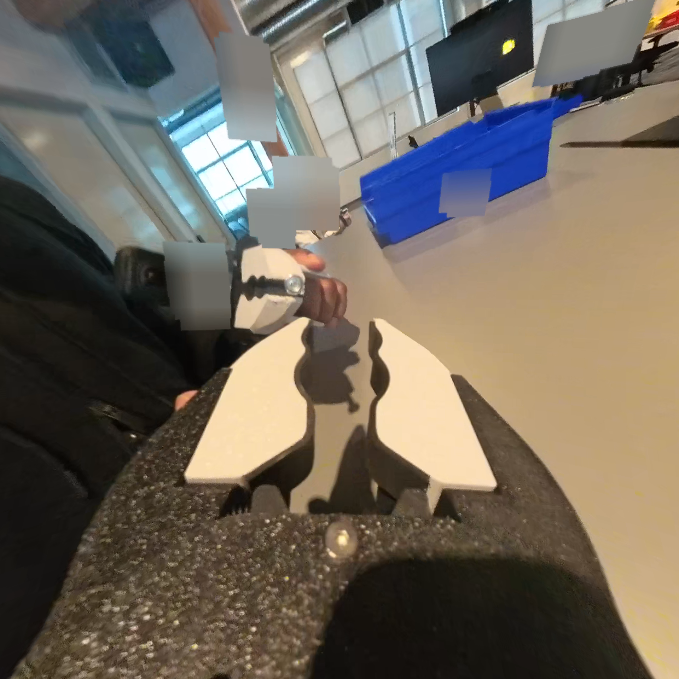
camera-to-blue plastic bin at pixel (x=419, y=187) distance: 18 inches
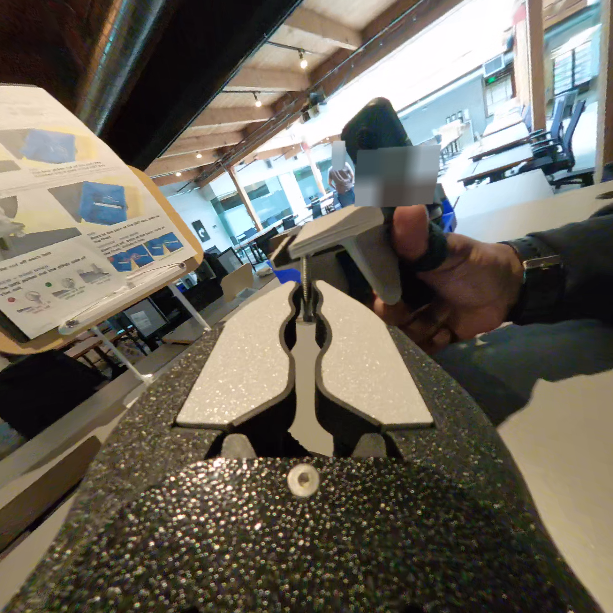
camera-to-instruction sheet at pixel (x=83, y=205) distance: 17 inches
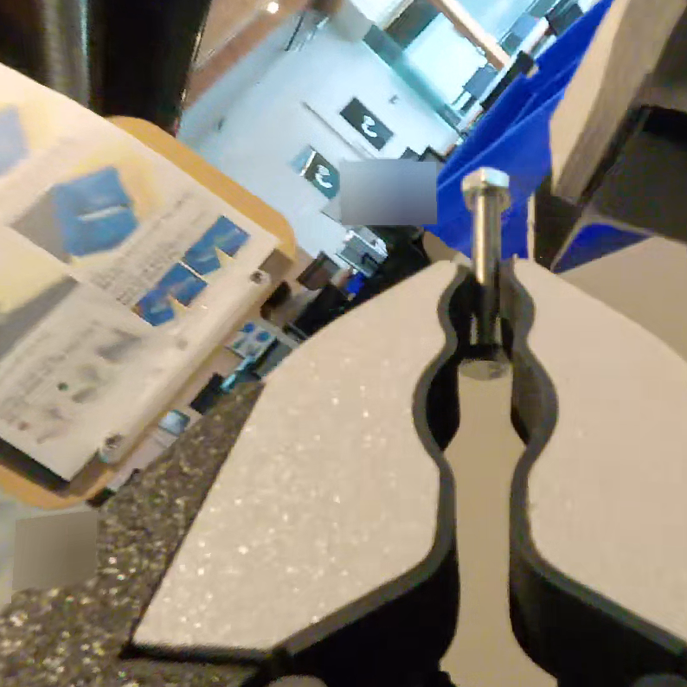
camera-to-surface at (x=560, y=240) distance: 7 inches
